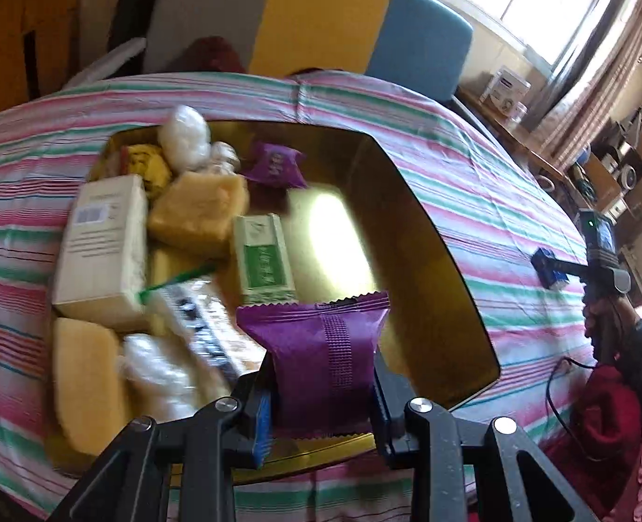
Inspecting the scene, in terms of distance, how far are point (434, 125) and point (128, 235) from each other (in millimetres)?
523

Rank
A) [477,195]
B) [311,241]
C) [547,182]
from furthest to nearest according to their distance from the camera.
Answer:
[547,182], [477,195], [311,241]

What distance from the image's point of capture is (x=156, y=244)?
0.654 ft

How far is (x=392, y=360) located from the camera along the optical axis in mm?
205

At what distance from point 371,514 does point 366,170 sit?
12.51 inches

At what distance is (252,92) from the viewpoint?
391 mm

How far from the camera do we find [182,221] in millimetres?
181

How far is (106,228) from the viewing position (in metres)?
0.14

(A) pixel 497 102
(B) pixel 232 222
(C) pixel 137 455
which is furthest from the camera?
(A) pixel 497 102

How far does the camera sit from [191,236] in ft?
0.59

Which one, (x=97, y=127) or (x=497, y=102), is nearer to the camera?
(x=97, y=127)

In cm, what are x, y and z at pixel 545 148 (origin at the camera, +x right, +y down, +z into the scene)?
(132.6, -68.4, 121.9)

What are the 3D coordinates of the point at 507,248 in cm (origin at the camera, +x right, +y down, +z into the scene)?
(28.2, -2.2, 37.1)

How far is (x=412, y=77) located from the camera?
2.744ft

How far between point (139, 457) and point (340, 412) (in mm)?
66

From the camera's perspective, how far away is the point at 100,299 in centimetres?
11.7

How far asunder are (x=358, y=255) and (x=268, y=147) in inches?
5.05

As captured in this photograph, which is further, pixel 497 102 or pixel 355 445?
pixel 497 102

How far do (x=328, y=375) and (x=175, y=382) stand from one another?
88 mm

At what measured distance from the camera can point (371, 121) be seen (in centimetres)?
44.0

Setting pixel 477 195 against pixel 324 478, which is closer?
pixel 324 478

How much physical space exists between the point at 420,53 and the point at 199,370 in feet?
3.60

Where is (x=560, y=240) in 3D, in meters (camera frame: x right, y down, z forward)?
(0.569, -0.058, 0.506)
